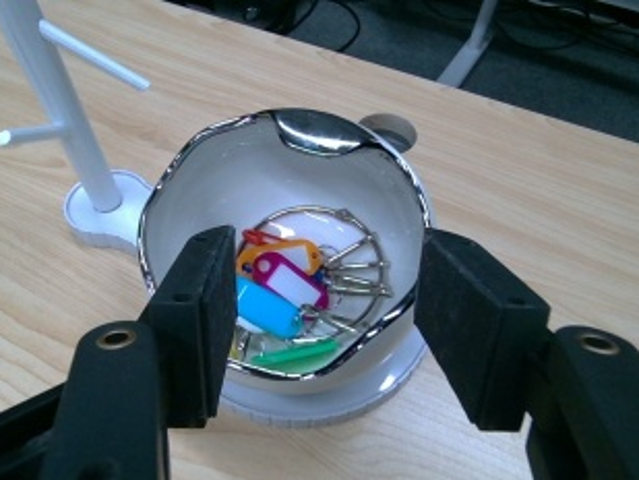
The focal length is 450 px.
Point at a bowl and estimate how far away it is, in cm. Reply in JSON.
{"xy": [286, 172], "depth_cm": 26.3}
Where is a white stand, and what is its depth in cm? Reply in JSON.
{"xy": [106, 197], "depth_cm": 29.5}
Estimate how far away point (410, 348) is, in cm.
24.5
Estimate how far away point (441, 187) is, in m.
0.331
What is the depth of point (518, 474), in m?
0.221
